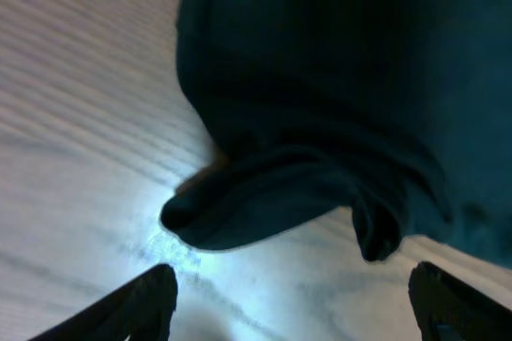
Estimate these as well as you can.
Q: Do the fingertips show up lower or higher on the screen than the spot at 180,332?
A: In the photo, the fingertips appear higher than the spot at 180,332.
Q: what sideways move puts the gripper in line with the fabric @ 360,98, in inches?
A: From here, 1.5 in to the right.
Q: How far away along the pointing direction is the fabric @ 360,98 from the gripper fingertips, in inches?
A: Still 3.9 in.
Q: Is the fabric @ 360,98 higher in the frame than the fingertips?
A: Yes.
